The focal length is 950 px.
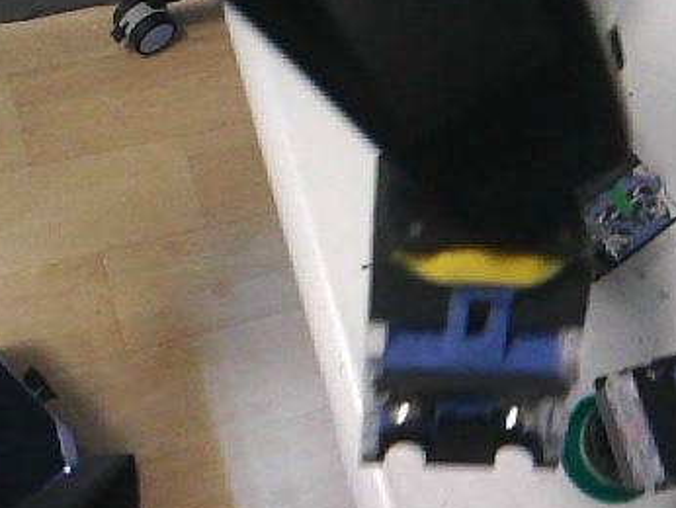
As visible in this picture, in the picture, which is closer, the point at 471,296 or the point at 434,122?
the point at 434,122

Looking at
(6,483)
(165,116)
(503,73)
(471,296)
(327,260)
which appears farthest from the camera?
(165,116)

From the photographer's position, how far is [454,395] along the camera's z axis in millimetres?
134

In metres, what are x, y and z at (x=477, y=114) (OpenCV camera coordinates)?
(0.015, -0.015, 0.105)

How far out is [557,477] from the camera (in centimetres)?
33.7

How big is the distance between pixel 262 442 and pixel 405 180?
989mm

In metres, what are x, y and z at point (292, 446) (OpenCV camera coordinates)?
(-0.051, 0.215, 1.075)

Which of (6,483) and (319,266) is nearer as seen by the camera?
(319,266)

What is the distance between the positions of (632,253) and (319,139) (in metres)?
0.126

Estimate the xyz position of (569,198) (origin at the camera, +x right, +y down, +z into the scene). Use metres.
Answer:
(0.028, -0.007, 0.114)

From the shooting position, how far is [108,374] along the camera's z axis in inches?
43.53

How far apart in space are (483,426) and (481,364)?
0.012 meters

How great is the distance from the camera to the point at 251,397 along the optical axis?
1.092 meters

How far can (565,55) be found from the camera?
101 millimetres

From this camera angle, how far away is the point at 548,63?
10.1 cm

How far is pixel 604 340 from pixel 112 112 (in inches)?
37.56

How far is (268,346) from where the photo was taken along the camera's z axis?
3.647 feet

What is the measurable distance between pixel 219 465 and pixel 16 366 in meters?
0.250

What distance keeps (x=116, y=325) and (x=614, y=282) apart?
84.2 cm

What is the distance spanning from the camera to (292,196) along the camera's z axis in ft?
1.207

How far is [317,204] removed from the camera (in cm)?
36.3

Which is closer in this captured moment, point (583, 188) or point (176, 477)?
point (583, 188)

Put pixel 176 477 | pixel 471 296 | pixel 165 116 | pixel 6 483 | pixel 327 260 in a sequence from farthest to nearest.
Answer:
pixel 165 116
pixel 176 477
pixel 6 483
pixel 327 260
pixel 471 296
